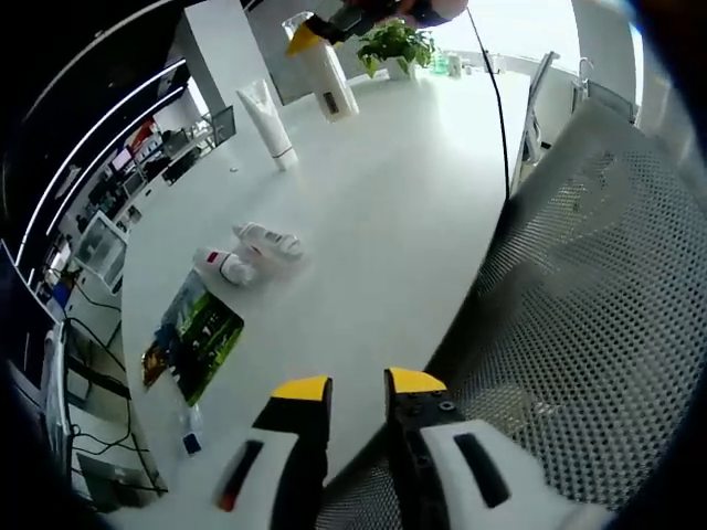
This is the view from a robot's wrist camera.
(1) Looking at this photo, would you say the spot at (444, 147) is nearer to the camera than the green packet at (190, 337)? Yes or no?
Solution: No
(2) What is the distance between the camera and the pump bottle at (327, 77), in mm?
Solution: 205mm
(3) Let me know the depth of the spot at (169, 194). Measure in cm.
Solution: 66cm
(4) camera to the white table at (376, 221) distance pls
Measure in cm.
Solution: 25cm
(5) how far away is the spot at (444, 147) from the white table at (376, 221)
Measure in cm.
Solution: 20cm
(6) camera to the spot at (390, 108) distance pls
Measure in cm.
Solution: 51cm
